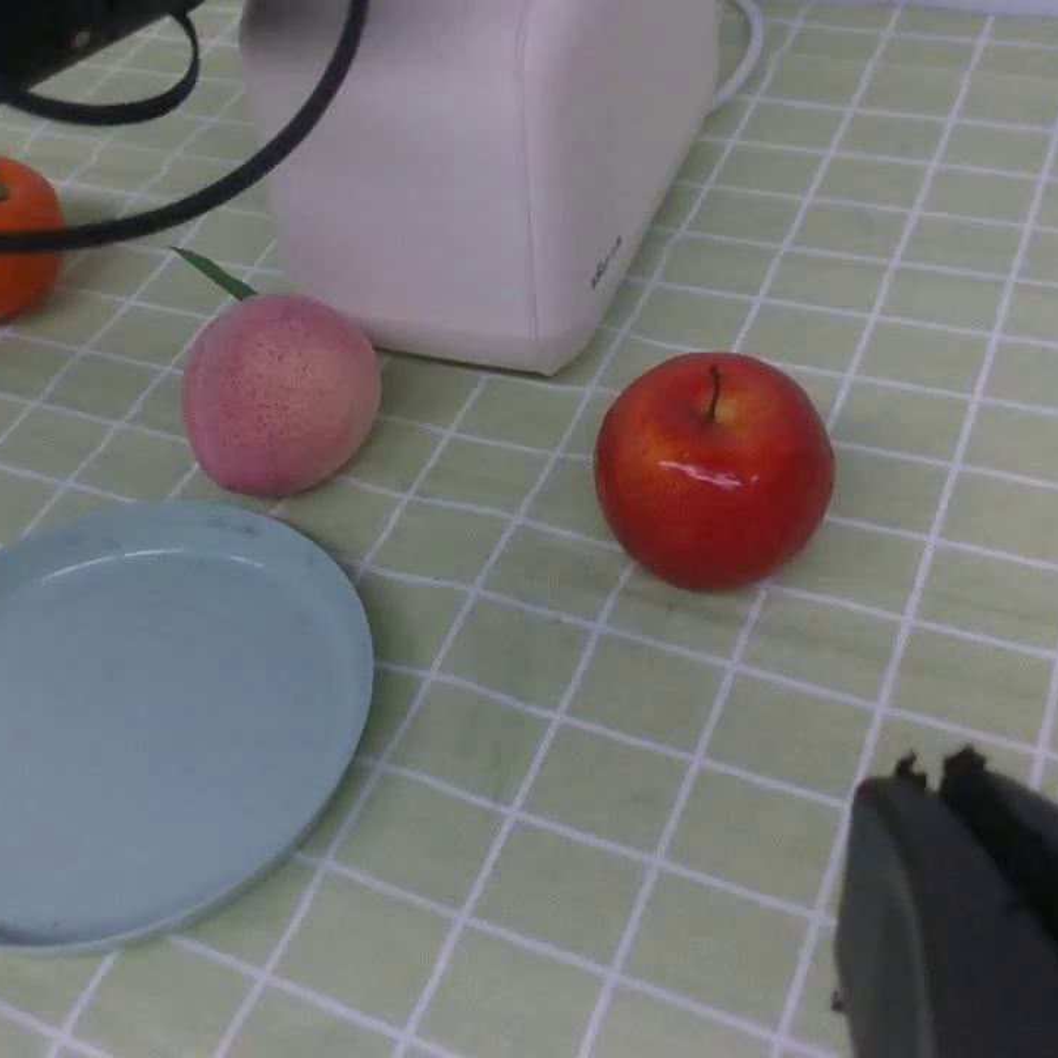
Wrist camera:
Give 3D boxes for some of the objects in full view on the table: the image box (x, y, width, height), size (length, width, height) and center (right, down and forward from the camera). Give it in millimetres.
- red apple: [594, 351, 242, 241], [68, 62, 75], [62, -7, 463] mm

